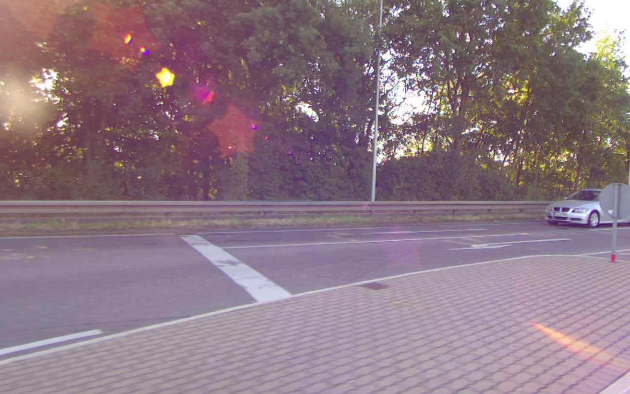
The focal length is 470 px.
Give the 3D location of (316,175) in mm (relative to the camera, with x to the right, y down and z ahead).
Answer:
(69, -847, 19458)

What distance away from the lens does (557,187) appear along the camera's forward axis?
1255 inches

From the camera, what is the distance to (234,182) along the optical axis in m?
17.9

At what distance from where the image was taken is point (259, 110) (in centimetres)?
2070

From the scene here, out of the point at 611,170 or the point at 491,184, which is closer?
the point at 491,184

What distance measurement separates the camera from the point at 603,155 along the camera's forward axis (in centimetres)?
3115

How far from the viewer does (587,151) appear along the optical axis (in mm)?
27984

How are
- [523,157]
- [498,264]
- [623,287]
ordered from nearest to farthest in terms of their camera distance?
[623,287] < [498,264] < [523,157]

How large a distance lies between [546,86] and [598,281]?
54.7ft

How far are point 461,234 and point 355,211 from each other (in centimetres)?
481

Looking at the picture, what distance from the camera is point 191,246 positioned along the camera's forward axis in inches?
377

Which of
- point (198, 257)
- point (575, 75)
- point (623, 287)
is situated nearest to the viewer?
point (623, 287)

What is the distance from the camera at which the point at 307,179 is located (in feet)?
64.0

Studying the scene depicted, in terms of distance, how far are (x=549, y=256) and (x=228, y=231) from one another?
24.7ft

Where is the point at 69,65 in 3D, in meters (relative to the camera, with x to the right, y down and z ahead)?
(-7.60, -3.93, 14.78)

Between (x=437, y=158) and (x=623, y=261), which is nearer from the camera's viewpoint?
(x=623, y=261)

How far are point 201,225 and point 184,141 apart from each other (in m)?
4.69

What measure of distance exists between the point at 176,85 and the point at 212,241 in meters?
8.13

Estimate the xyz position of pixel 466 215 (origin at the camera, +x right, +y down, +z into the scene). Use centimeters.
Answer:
(588, 67, 1816)

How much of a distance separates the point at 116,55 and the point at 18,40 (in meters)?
3.93

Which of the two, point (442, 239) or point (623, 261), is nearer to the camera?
point (623, 261)

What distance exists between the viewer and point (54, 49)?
18.7 metres

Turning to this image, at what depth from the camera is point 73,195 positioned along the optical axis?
51.5 feet
